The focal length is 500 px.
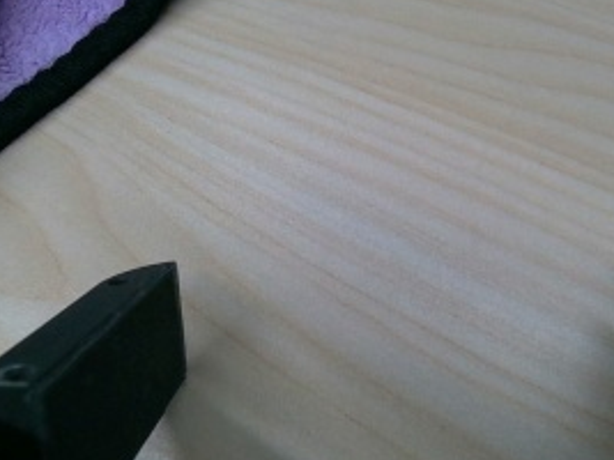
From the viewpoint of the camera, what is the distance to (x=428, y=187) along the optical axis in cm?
11.6

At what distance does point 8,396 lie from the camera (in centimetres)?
5.5

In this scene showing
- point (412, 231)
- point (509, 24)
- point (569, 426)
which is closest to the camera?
point (569, 426)

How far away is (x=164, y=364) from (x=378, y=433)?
4.1 cm

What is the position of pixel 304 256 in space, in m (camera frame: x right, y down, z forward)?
(0.000, 0.006, 0.110)

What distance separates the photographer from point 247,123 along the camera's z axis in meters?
0.131

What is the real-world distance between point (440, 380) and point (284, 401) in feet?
0.100

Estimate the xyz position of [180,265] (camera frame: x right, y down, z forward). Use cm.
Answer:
(-2.7, 0.8, 11.2)

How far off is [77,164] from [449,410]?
0.340 feet

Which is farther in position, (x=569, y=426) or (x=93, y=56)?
(x=93, y=56)

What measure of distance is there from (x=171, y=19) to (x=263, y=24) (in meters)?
0.027

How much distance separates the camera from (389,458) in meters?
0.088

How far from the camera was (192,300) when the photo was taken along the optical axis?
10.8cm

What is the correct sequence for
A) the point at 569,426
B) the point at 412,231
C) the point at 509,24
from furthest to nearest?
the point at 509,24 → the point at 412,231 → the point at 569,426

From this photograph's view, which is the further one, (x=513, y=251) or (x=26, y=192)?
(x=26, y=192)

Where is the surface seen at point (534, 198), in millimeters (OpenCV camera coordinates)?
(53, -7, 111)

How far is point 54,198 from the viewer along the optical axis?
0.125 metres

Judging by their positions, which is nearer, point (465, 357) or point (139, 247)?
point (465, 357)

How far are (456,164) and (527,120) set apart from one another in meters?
0.024

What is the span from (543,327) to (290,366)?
2.04 inches

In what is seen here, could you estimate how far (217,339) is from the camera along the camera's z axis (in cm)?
10.3

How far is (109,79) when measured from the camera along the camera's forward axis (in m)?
0.143

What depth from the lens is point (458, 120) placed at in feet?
0.410
